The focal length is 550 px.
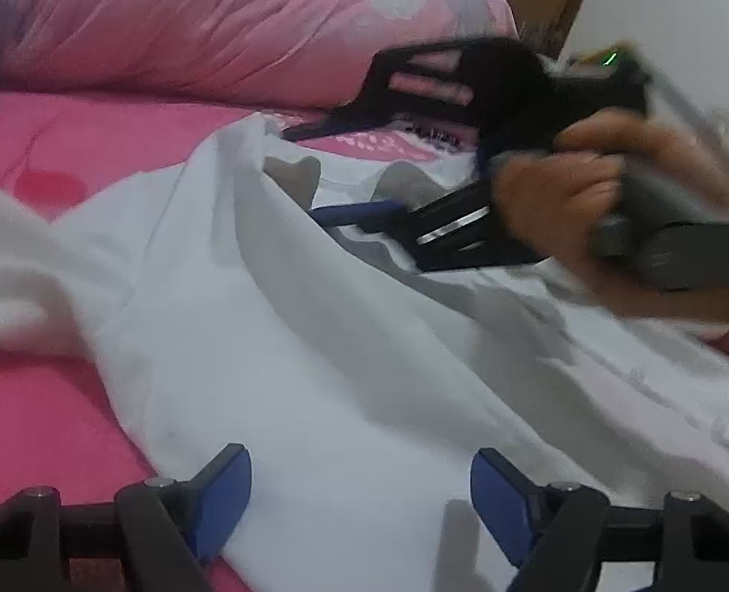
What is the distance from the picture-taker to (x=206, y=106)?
0.488 m

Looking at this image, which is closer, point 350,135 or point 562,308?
point 562,308

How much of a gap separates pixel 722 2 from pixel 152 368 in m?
1.847

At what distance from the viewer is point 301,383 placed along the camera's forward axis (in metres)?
0.188

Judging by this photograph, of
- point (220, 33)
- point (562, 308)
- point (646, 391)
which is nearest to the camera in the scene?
point (646, 391)

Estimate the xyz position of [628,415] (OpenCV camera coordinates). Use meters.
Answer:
(0.142, 0.062, 0.268)

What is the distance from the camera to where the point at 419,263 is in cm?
30.5

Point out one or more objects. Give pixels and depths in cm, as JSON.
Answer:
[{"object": "white button shirt", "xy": [356, 357], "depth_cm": 19.7}]

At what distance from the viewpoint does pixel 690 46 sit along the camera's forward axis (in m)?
1.373

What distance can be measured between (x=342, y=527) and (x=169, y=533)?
74mm

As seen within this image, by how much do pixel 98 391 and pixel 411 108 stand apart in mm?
186

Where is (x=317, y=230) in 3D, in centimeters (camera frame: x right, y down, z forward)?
(-1.9, -2.6, 22.3)

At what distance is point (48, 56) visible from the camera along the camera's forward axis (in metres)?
0.375

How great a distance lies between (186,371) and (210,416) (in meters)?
0.018

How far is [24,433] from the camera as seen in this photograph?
0.433ft

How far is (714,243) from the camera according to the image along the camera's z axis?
0.158 m

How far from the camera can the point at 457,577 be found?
13.6 centimetres

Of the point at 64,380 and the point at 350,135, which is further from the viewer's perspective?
the point at 350,135
